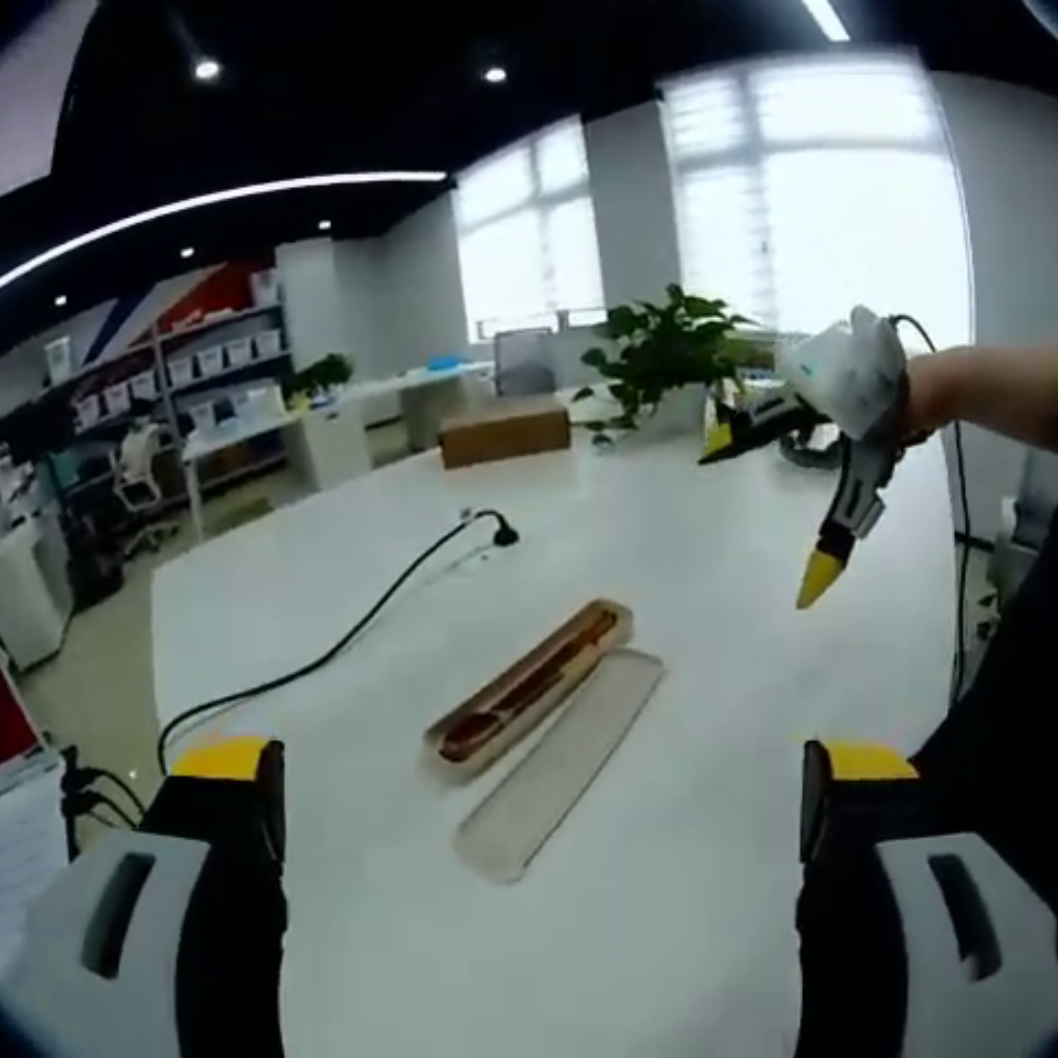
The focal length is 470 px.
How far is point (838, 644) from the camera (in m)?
0.402
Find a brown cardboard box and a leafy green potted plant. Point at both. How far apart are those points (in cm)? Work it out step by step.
Brown cardboard box: at (512, 428), depth ≈ 102.4 cm
Leafy green potted plant: at (673, 351), depth ≈ 101.9 cm
Difference across the image ≈ 42.0 cm
Depth difference = 102.4 - 101.9 = 0.5 cm
Straight-line distance = sqrt(difference across the image^2 + depth difference^2) = sqrt(42.0^2 + 0.5^2) = 42.0 cm
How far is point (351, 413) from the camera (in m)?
2.637
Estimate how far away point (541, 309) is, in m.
3.427
